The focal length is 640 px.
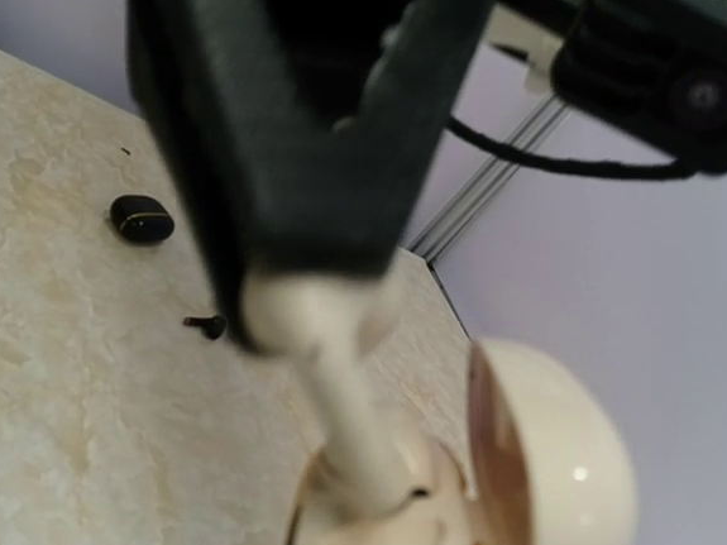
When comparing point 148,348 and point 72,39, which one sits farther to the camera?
point 72,39

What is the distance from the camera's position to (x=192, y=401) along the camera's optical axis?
0.423 meters

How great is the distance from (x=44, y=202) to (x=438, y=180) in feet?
1.968

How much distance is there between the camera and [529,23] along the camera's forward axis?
148 millimetres

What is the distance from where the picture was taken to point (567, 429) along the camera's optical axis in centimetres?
6.9

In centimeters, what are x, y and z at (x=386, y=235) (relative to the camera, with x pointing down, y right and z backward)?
(-0.4, 0.2, -6.5)

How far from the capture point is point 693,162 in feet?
0.449

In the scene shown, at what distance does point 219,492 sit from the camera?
0.381 m

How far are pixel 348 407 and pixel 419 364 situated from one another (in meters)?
0.631

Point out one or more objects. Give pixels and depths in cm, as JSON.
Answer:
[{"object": "black earbud case", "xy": [140, 220], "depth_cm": 50.0}]

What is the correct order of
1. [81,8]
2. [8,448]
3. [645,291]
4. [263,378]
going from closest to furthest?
[8,448]
[263,378]
[81,8]
[645,291]

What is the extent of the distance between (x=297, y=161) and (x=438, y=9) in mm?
33

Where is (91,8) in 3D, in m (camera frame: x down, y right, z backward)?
(-0.282, -0.292, -0.631)

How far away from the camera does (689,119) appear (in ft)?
0.427

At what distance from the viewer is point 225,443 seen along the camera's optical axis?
41.5 cm

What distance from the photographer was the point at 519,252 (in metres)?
0.883

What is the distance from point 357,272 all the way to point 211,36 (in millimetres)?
32

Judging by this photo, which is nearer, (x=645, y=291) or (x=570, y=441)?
(x=570, y=441)
